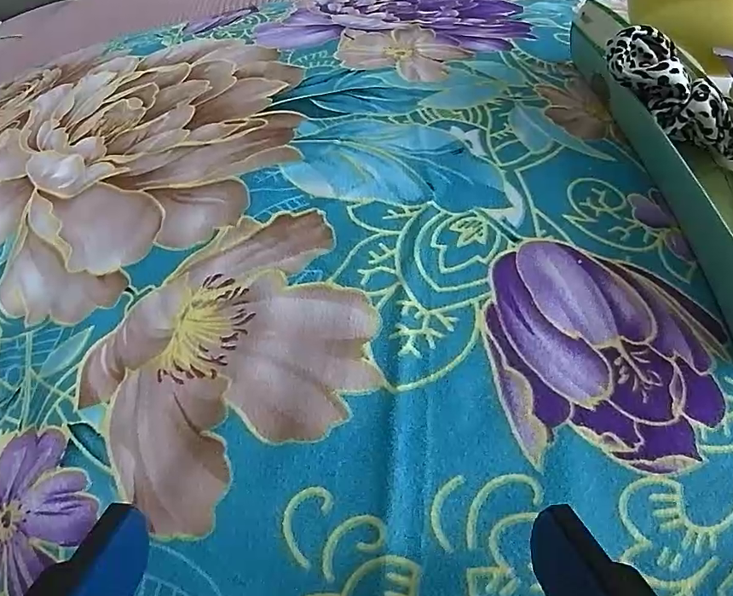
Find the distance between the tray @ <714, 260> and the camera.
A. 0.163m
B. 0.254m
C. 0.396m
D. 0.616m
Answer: A. 0.163m
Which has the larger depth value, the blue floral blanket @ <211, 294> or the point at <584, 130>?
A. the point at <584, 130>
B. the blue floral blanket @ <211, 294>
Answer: A. the point at <584, 130>
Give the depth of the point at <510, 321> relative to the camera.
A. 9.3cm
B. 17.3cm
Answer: B. 17.3cm
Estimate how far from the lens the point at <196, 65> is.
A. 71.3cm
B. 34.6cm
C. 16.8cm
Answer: B. 34.6cm
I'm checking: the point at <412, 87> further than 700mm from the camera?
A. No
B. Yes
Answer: A. No
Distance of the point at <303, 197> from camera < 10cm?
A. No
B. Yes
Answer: A. No
